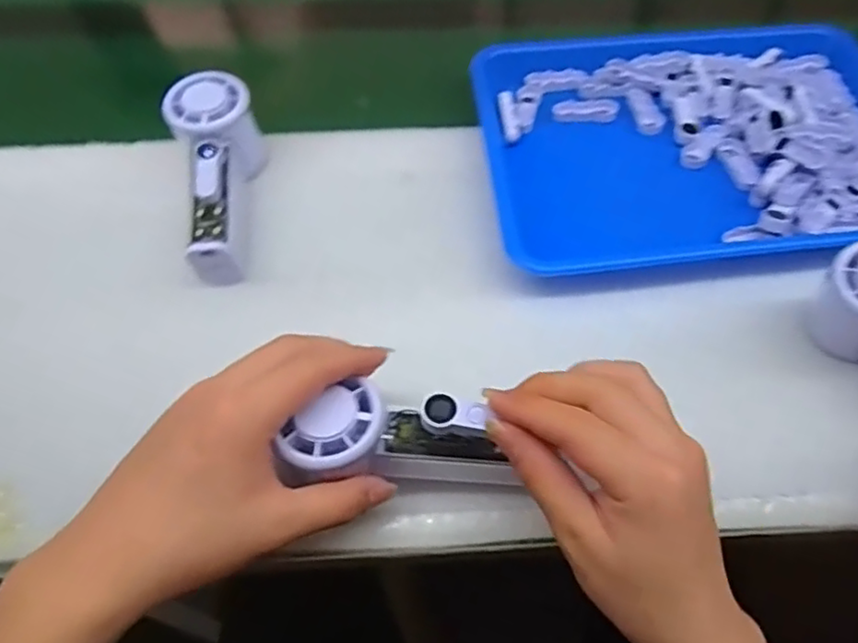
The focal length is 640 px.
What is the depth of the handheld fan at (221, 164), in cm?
45.9
